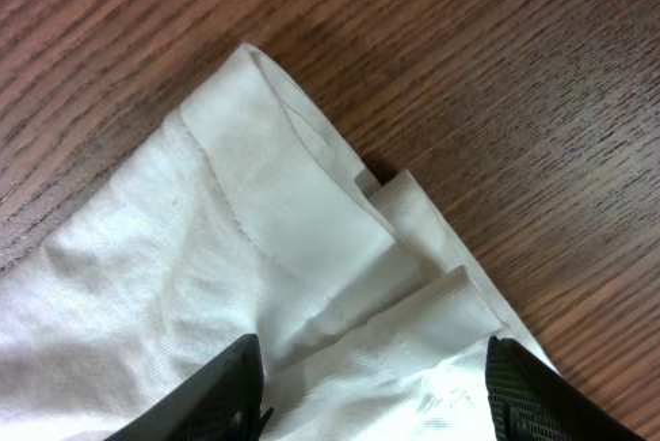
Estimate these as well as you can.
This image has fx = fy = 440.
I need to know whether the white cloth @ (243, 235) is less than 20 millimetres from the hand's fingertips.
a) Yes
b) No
b
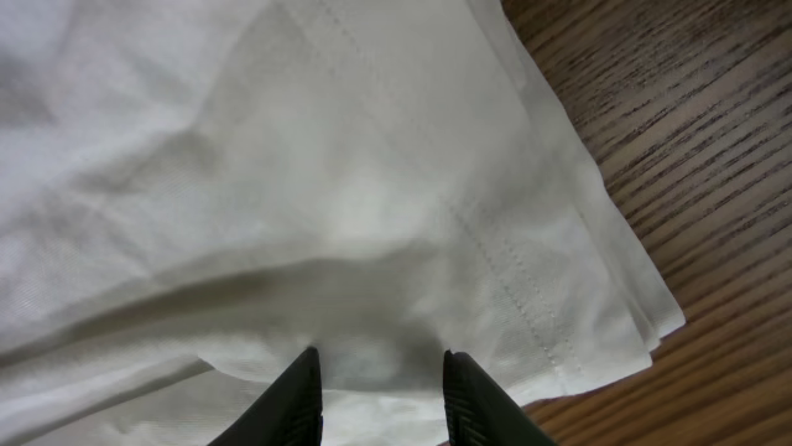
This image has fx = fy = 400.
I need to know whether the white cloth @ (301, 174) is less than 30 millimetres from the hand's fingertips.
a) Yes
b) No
b
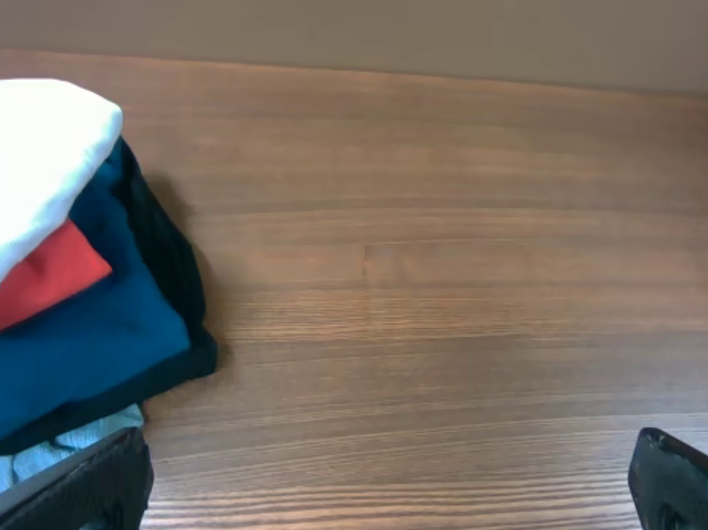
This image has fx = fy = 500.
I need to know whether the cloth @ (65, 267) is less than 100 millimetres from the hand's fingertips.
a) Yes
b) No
b
